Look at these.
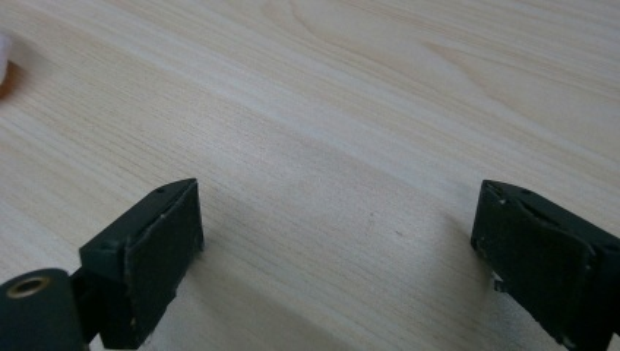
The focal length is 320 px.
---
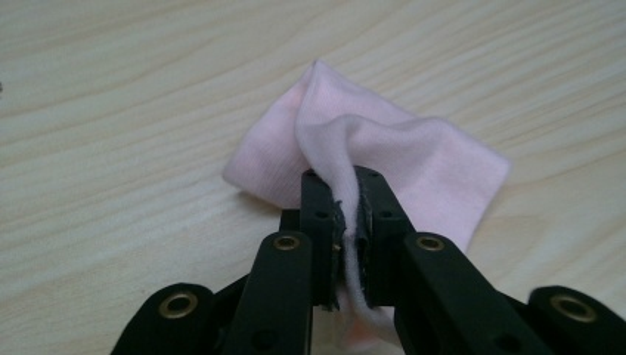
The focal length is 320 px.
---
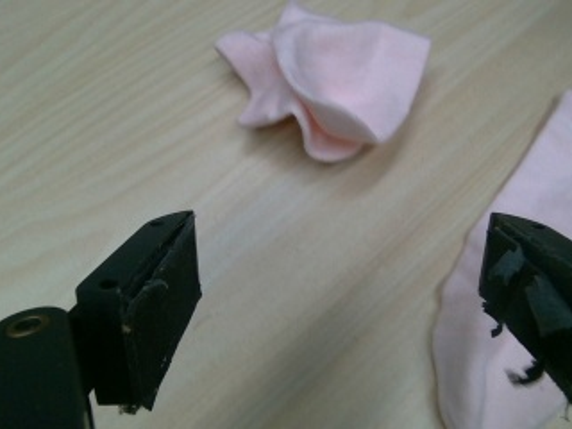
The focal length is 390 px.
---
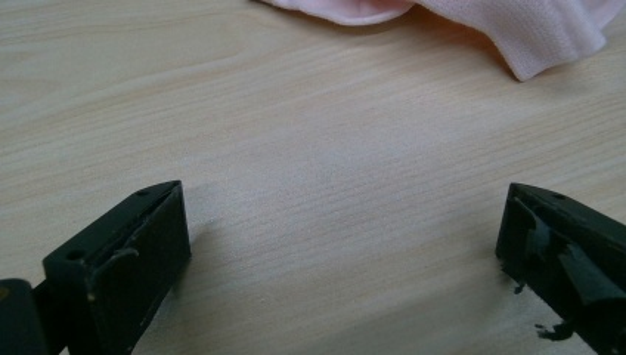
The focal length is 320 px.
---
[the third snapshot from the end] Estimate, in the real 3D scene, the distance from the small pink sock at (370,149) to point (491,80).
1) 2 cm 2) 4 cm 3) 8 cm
3
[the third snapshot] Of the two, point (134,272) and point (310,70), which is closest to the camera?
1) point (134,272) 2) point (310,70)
1
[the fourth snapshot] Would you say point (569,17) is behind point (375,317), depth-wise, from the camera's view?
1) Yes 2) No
1
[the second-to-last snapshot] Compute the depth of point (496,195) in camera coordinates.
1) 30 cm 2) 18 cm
2
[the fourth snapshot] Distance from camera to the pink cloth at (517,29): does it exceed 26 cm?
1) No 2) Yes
1
